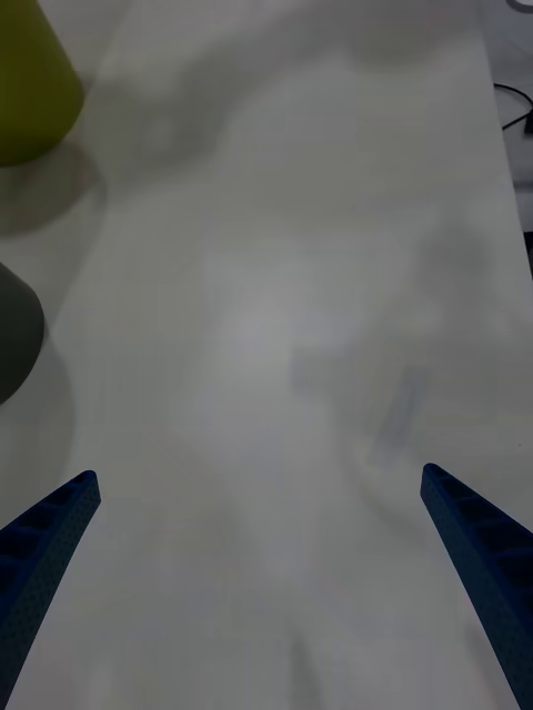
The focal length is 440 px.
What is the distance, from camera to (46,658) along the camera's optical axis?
32.6 cm

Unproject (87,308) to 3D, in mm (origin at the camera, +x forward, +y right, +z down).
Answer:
(424, -173, -47)

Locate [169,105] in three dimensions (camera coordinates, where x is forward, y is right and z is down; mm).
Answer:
(481, -106, -280)

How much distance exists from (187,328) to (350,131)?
247 mm

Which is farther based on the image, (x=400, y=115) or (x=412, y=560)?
(x=400, y=115)

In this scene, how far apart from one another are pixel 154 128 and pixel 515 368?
1.412 ft

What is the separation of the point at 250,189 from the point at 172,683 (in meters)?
0.416

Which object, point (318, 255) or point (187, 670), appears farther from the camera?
point (318, 255)

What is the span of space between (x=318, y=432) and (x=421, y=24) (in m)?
0.422

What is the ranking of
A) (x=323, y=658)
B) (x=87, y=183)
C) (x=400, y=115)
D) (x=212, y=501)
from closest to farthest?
(x=323, y=658) < (x=212, y=501) < (x=400, y=115) < (x=87, y=183)

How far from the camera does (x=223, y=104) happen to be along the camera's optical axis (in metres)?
0.465

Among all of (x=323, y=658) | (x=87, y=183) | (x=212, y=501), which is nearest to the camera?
(x=323, y=658)

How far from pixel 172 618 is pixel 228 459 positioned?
0.120 meters

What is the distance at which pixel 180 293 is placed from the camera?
40.5 centimetres

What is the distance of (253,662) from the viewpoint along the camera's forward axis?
295 mm

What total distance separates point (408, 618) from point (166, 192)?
42.6 centimetres

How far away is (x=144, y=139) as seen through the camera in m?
0.474

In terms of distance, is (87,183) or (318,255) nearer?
(318,255)

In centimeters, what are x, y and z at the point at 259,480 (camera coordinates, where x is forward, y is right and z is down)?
(33.5, -0.4, 9.5)

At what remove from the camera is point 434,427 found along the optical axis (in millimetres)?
323

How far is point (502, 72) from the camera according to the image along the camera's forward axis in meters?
1.333

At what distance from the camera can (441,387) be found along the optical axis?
13.01 inches

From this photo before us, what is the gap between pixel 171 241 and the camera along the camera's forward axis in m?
0.426
